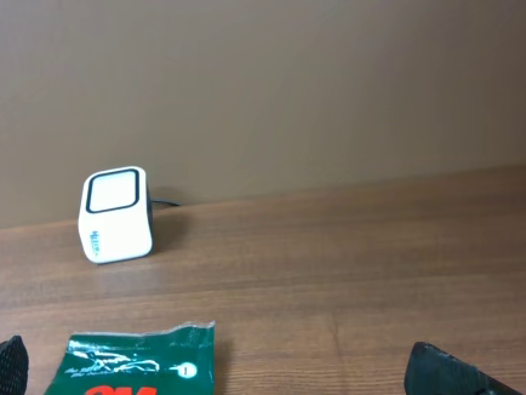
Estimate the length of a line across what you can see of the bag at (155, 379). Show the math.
True size ≈ 13.2 cm
Endpoints: (53, 379), (212, 379)
Size in pixels = 212 - 53 = 159 px
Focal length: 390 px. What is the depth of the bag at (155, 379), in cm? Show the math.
Distance = focal length · true size / size in pixels = 390 · 13.2 / 159 = 32.4 cm
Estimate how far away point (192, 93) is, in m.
0.565
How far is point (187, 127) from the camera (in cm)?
58.8
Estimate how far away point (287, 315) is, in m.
0.375
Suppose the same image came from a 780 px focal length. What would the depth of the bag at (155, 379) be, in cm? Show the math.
Distance = focal length · true size / size in pixels = 780 · 13.2 / 159 = 64.8 cm
